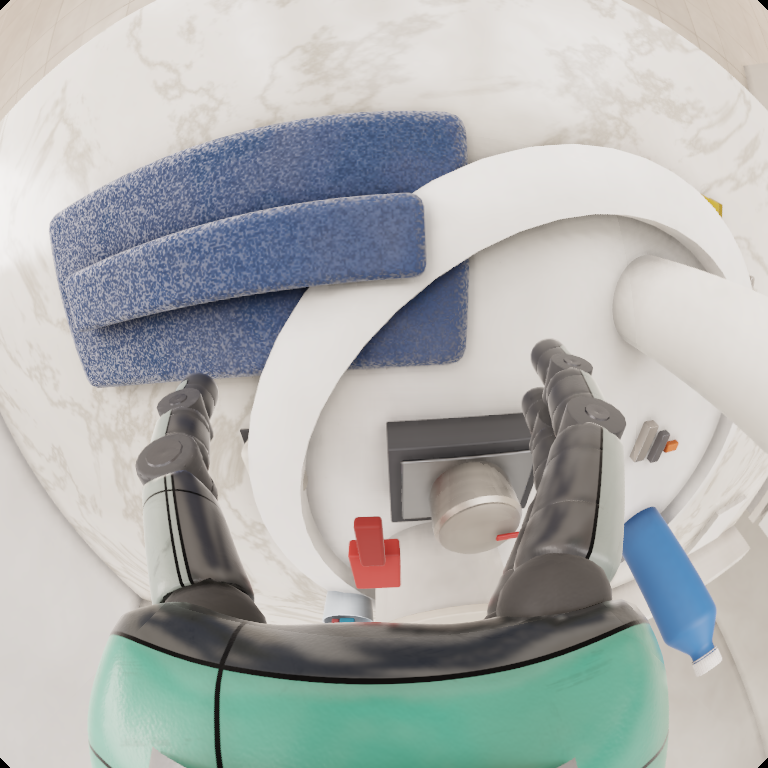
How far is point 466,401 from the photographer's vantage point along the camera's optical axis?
25.7 centimetres

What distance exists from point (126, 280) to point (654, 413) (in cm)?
50.2

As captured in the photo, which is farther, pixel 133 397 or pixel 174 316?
pixel 133 397

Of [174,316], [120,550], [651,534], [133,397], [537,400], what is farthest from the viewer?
[120,550]

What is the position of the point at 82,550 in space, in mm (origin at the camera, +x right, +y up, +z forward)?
(-667, -368, 421)

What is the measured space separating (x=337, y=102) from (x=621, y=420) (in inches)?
9.43

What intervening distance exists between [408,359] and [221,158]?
187mm

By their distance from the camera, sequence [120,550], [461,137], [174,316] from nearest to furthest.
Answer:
[461,137]
[174,316]
[120,550]

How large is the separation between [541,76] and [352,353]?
260mm

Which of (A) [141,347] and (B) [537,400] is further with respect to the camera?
(A) [141,347]

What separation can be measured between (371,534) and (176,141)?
11.79 inches

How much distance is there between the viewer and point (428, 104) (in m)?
0.161

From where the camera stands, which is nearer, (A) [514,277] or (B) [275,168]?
(B) [275,168]

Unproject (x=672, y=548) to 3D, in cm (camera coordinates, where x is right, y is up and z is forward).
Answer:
(41.4, -23.6, 28.7)

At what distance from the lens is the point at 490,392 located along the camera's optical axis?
0.253 m

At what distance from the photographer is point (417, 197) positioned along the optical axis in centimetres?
15.4

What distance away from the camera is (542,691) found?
0.018m

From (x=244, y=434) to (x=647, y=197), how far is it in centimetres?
39.2

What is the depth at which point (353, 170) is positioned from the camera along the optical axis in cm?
16.1

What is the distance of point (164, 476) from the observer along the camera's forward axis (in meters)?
0.065

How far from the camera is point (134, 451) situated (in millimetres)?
300

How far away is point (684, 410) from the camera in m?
0.274

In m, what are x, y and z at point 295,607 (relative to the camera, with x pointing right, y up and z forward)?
(-0.164, -0.414, 0.483)
